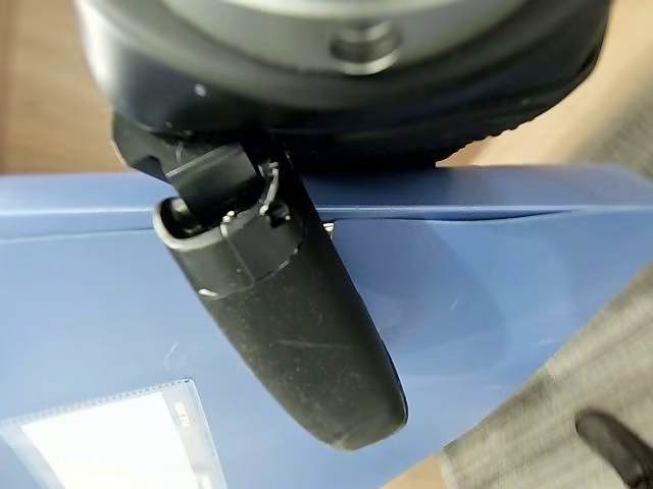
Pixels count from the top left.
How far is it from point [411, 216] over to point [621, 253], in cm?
7.6 centimeters
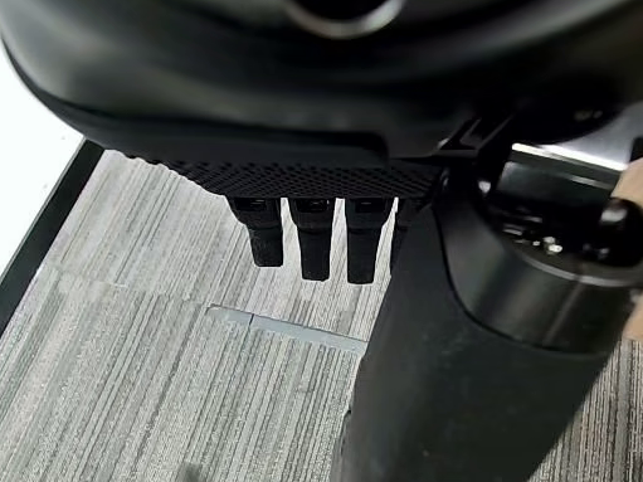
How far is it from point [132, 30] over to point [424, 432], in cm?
7.6 centimeters
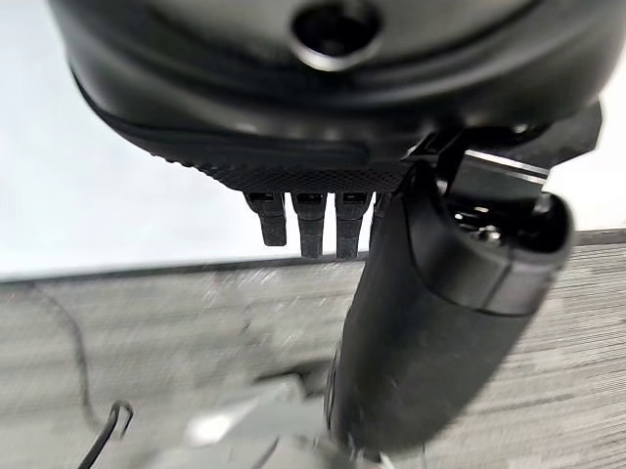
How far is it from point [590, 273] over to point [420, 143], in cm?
96.8 centimeters
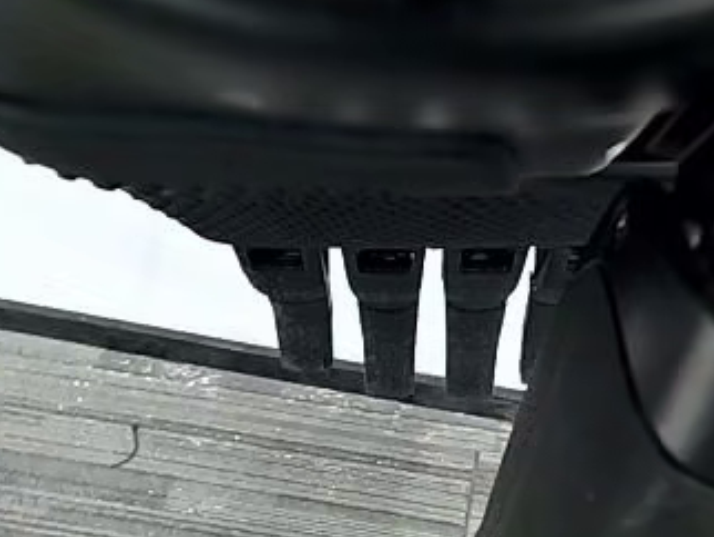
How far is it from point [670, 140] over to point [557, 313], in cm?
1.9 centimeters
